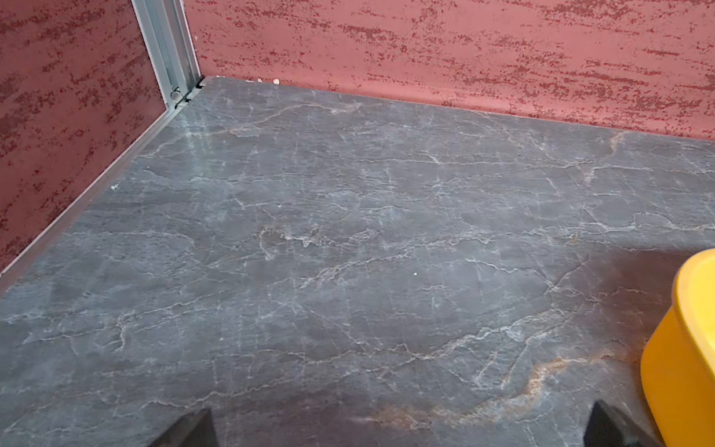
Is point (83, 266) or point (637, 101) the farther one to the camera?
point (637, 101)

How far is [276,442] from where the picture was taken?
0.624 feet

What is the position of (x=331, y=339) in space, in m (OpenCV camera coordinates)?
(-0.013, 0.061, 0.225)

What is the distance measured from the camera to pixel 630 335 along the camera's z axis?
0.730ft

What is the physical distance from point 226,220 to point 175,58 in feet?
0.801

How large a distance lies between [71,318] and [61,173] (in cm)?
17.3

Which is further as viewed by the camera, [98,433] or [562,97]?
[562,97]

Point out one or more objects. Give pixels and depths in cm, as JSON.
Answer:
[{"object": "orange-yellow storage box", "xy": [690, 381], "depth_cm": 15.4}, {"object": "grey marbled tabletop", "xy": [329, 254], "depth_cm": 26.6}]

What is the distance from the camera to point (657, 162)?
340 mm

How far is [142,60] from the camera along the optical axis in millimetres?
426

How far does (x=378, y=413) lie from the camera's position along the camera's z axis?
19.7 cm

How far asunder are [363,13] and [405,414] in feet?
1.160

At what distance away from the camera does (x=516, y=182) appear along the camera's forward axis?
1.044ft

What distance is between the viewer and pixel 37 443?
194mm

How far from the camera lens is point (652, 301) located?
9.38 inches

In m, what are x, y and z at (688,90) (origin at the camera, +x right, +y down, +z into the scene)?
(0.354, -0.133, 0.375)

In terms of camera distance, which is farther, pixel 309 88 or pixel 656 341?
pixel 309 88

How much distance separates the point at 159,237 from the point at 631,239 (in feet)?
1.110
